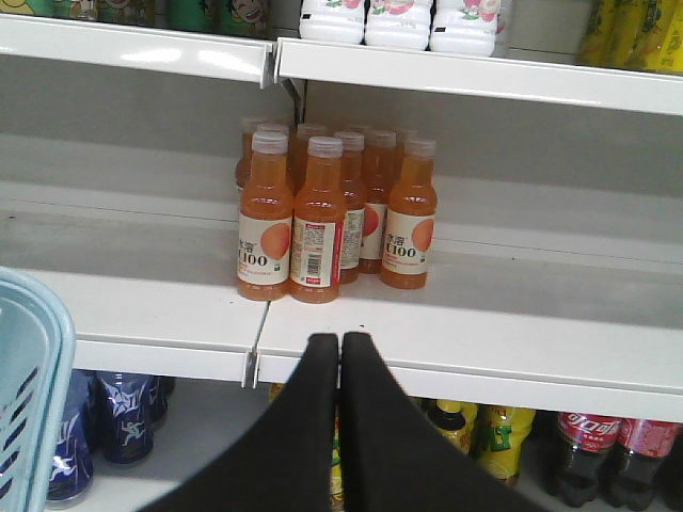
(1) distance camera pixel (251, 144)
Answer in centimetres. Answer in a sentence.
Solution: Pixel (251, 144) appears at a camera distance of 65.9 cm.
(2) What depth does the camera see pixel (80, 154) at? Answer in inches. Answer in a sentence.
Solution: Pixel (80, 154) is at a depth of 32.7 in.
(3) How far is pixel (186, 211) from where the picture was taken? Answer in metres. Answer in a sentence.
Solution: Pixel (186, 211) has a depth from the camera of 0.854 m.
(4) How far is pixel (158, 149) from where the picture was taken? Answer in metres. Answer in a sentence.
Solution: The estimated depth of pixel (158, 149) from the camera is 0.828 m.
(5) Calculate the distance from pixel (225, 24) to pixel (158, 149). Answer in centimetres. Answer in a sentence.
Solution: The straight-line distance between pixel (225, 24) and pixel (158, 149) is 23.9 cm.
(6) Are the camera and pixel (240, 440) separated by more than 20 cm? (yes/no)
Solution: no
